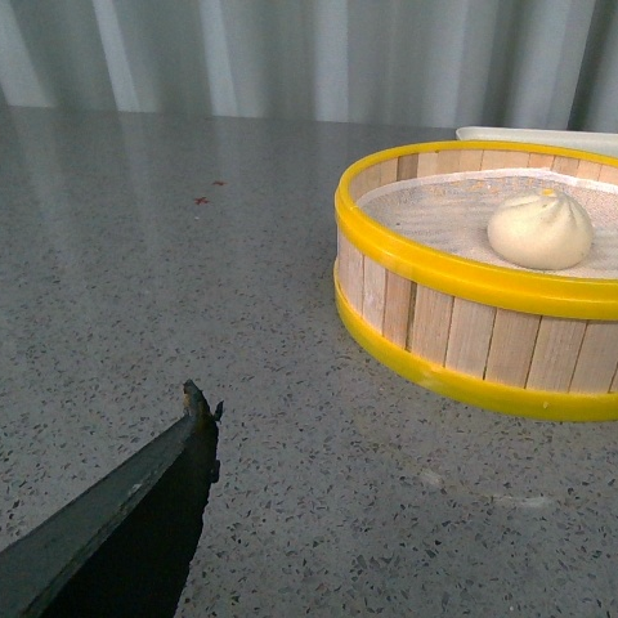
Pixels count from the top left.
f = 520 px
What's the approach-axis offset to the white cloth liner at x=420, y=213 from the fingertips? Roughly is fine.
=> The white cloth liner at x=420, y=213 lies ahead of the gripper tips, along the gripper axis, by 10in.
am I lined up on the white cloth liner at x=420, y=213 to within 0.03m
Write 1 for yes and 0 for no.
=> 0
